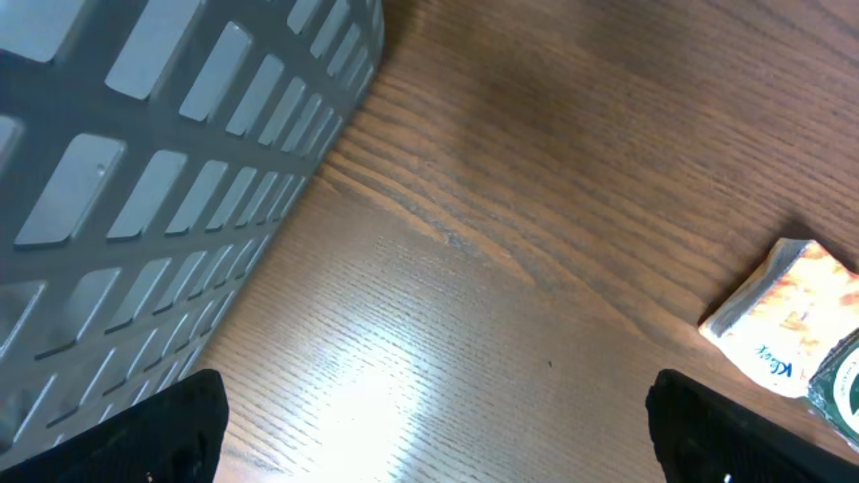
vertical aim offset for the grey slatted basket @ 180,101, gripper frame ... 0.055 m up
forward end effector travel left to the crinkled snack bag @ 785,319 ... 0.119 m
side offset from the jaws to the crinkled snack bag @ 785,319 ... 0.189 m right
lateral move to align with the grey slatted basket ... 0.067 m left
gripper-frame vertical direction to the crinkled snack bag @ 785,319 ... down
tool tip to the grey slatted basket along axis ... 0.050 m
